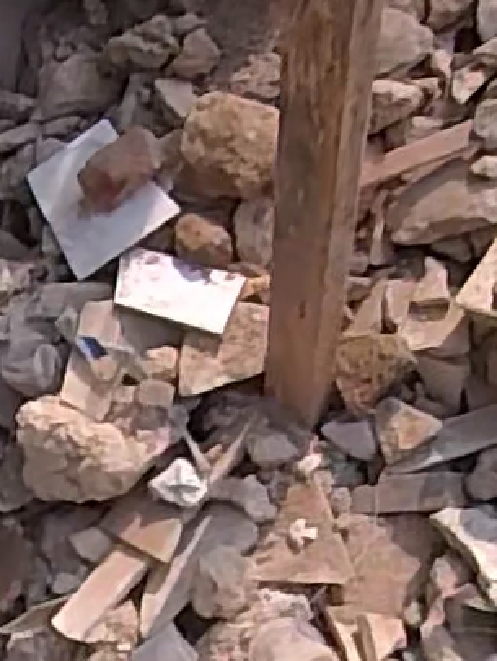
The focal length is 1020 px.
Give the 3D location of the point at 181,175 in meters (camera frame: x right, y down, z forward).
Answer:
(-0.072, -0.165, 1.101)

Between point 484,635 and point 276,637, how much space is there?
0.181 meters

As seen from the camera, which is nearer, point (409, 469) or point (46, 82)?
point (409, 469)

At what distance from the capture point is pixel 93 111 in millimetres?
1287

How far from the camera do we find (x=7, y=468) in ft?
3.598

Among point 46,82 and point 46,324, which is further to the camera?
point 46,82

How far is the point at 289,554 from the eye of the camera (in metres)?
0.964

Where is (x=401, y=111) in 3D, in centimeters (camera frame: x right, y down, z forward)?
(16.0, -22.9, 109.1)

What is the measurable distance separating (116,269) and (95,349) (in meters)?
0.119

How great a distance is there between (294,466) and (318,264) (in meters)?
0.237

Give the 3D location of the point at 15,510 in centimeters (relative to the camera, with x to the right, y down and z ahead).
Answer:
(-25.5, 19.7, 110.5)

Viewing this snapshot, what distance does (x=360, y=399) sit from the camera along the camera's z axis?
1016 millimetres

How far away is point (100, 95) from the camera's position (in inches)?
50.78

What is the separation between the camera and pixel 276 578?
0.956m

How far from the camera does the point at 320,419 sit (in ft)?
3.480

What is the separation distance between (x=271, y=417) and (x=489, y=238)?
11.02 inches

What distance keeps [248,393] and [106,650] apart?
288mm

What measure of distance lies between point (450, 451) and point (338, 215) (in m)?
0.291

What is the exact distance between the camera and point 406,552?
96.3 centimetres

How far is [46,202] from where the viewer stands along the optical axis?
116.5 cm
